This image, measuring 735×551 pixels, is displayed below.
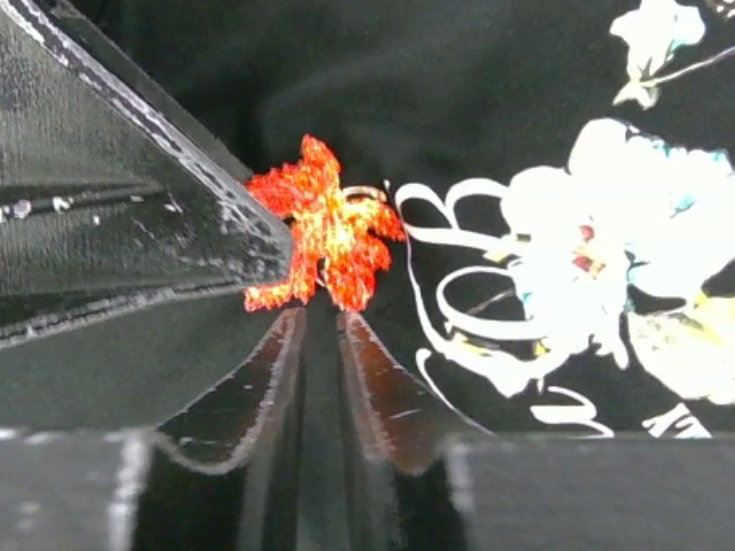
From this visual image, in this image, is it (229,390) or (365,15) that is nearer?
(229,390)

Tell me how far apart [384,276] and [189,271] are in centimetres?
5.9

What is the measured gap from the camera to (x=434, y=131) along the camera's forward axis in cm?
16.7

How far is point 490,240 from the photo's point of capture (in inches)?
6.62

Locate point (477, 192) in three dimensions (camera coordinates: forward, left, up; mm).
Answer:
(167, -29, 22)

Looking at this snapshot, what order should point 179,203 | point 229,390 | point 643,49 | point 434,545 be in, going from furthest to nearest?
point 643,49
point 179,203
point 229,390
point 434,545

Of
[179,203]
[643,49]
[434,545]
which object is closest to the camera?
[434,545]

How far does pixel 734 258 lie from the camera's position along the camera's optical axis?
0.16 metres

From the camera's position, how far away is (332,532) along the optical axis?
177mm

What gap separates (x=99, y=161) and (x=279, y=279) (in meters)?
0.05

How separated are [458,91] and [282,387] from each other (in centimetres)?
10.1

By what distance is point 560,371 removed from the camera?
6.64 inches

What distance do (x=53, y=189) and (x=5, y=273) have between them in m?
0.02

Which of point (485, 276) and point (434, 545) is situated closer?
point (434, 545)

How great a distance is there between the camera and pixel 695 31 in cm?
15.9

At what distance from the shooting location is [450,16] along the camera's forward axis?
0.536 ft

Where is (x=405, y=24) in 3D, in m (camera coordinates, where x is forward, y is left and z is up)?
(0.165, -0.010, 0.066)

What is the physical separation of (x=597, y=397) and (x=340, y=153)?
93mm

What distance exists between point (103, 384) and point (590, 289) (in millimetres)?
138

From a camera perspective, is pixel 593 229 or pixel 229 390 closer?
pixel 229 390

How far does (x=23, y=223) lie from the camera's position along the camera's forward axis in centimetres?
10.7

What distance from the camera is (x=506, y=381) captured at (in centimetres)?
16.8

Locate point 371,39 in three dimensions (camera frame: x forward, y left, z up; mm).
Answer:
(165, -1, 63)
